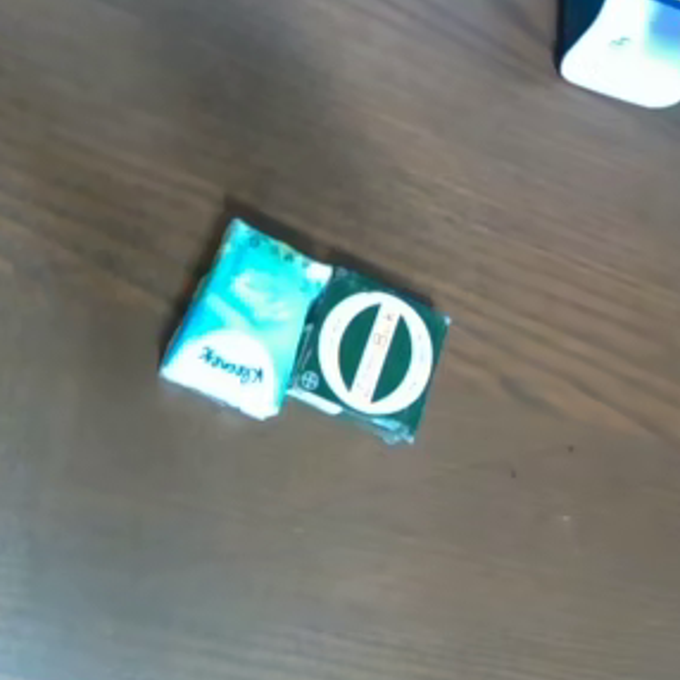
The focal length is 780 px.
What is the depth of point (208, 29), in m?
0.392
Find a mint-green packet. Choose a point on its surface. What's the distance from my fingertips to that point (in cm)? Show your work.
Where the fingertips would meet: pixel (334, 572), depth ≈ 9.5 cm
Mint-green packet: pixel (231, 355), depth ≈ 32.7 cm
Forward = object depth − fingertip depth = 32.7 − 9.5 = 23.2 cm
Right of the fingertips ≈ -4.6 cm
Down from the fingertips ≈ -1.0 cm
Straight-line distance = √(forward² + right² + down²) = √(23.2² + (-4.6)² + (-1.0)²) = 23.7 cm
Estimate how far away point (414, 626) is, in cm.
36.0
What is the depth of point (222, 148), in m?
0.380
